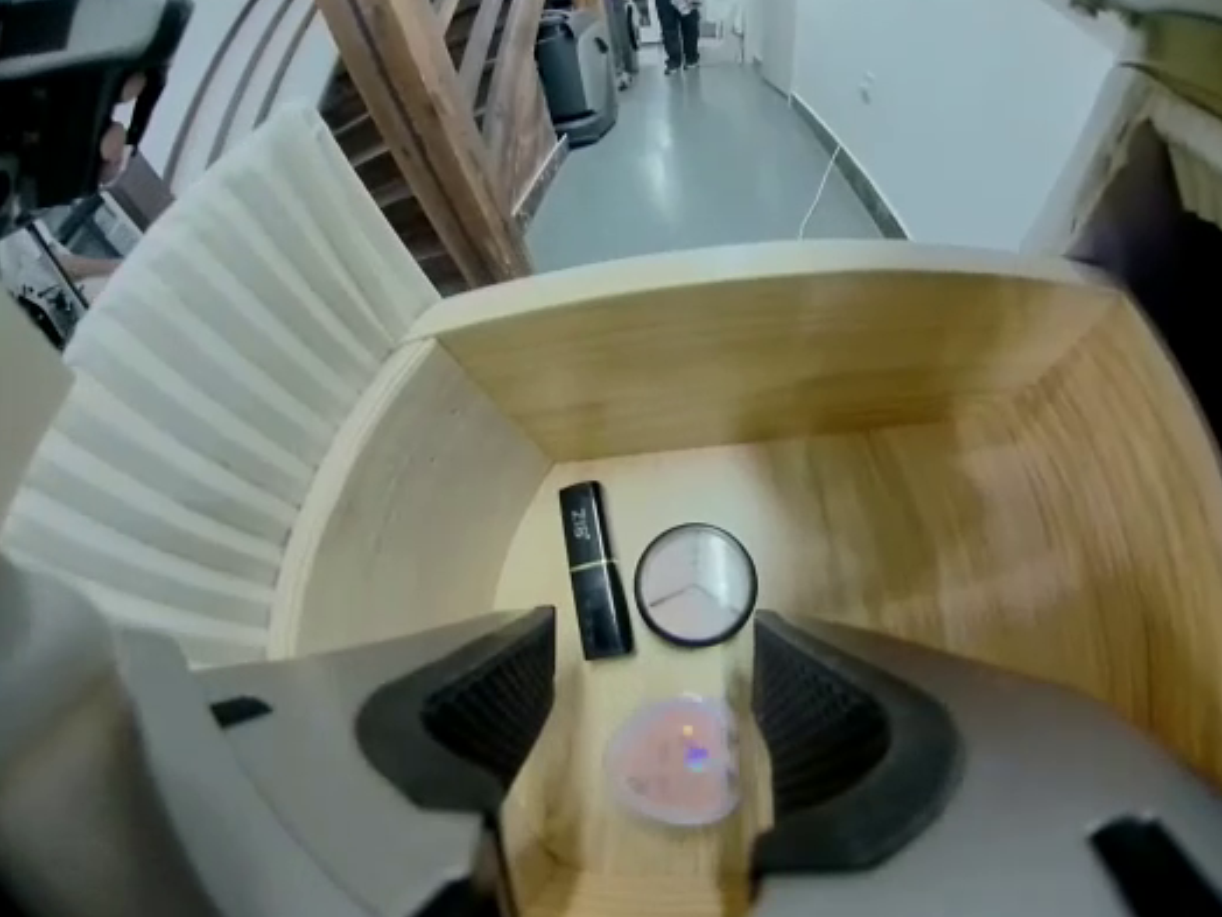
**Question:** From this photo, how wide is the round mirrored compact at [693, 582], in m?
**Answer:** 0.051 metres

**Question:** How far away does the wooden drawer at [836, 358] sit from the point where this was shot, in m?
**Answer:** 0.117 metres

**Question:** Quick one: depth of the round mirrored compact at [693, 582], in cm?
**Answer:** 14.0 centimetres

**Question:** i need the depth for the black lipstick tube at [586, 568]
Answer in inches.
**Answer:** 5.7 inches

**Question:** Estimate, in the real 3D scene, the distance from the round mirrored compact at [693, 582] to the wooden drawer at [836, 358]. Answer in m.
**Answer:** 0.104 metres

